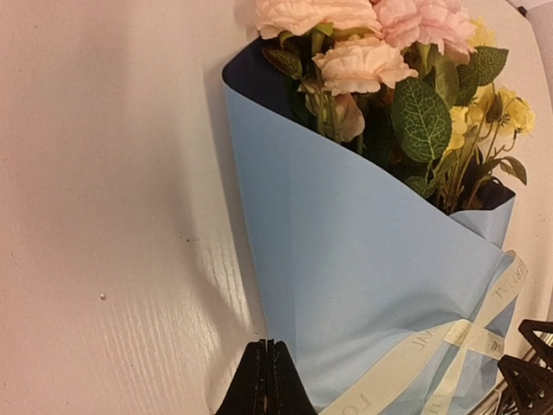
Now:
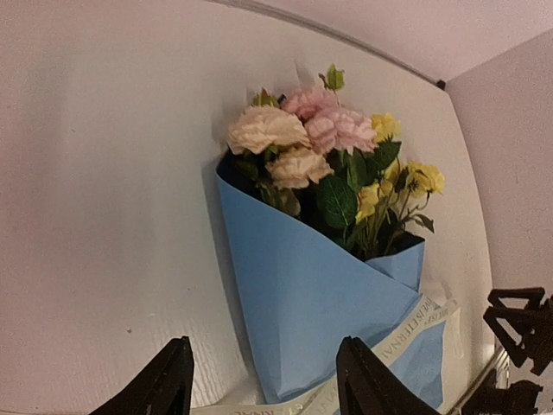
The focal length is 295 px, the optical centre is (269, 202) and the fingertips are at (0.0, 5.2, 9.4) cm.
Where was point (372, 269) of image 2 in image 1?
[459, 226]
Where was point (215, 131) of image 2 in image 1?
[240, 13]
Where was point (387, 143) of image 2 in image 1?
[487, 50]
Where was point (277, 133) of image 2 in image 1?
[332, 5]
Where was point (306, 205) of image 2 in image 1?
[371, 124]
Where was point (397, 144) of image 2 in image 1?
[501, 52]
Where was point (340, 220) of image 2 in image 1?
[423, 150]
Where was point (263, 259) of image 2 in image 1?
[299, 207]
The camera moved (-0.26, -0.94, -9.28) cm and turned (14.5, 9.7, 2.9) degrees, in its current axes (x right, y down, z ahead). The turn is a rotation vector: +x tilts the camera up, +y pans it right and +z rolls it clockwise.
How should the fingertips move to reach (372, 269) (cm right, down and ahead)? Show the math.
In image 1: (459, 226)
Lens distortion: too large to triangulate
Estimated depth ≈ 25.5 cm
Right of the camera ≈ 9.5 cm
Down from the camera ≈ 6.2 cm
Offset = (right, down, depth) − fingertips = (9.5, 6.2, 25.5) − (0.0, 5.2, 9.4) = (9.5, 1.0, 16.1) cm
Between the fingers? no
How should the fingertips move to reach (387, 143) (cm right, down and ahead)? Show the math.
In image 1: (487, 50)
Lens distortion: too large to triangulate
Estimated depth ≈ 28.7 cm
Right of the camera ≈ 12.4 cm
Down from the camera ≈ -6.1 cm
Offset = (right, down, depth) − fingertips = (12.4, -6.1, 28.7) − (0.0, 5.2, 9.4) = (12.4, -11.3, 19.3) cm
Between the fingers? no
